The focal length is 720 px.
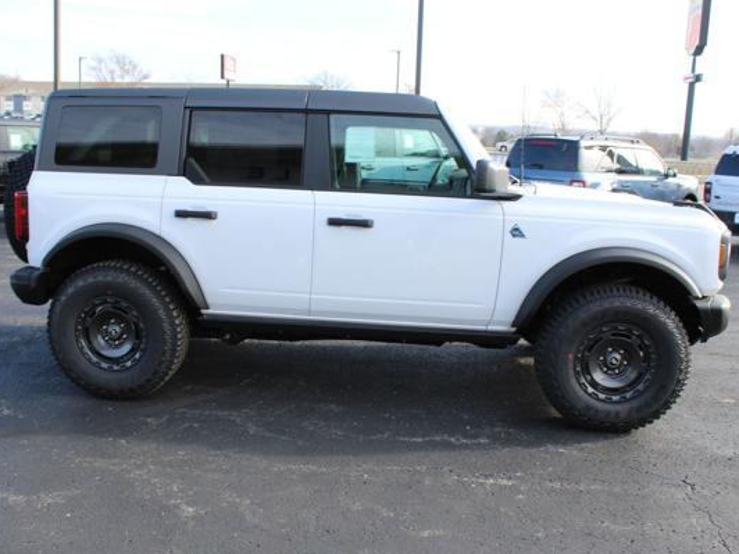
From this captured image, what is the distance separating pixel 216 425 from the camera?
4242 mm

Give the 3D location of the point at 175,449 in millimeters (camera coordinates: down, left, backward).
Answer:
(944, 1063, -3916)

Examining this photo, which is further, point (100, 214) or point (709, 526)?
point (100, 214)

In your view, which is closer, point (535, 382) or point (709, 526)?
point (709, 526)

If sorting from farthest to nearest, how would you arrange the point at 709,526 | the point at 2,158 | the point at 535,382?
1. the point at 2,158
2. the point at 535,382
3. the point at 709,526

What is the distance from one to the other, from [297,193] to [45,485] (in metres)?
2.07

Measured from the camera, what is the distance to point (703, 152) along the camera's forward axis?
6359 cm

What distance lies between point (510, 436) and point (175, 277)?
7.25 ft

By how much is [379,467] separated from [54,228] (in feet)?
8.15

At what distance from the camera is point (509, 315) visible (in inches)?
169

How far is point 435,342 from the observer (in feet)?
14.6

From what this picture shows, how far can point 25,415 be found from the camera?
4.29m

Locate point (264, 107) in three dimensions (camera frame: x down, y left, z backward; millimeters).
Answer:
(-1030, 637, -4338)

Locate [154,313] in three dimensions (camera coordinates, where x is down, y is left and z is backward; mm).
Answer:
(222, 1319, -4374)

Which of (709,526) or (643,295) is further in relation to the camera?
(643,295)

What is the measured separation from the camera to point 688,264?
4.19m

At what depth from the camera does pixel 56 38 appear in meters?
16.2

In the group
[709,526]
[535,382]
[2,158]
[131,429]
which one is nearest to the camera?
[709,526]

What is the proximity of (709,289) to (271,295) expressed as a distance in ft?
8.43

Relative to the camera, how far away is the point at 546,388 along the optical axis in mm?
4295

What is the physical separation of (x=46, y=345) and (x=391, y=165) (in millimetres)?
3257

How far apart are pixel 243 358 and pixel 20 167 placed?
2.11m

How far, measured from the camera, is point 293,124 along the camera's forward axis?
14.2ft
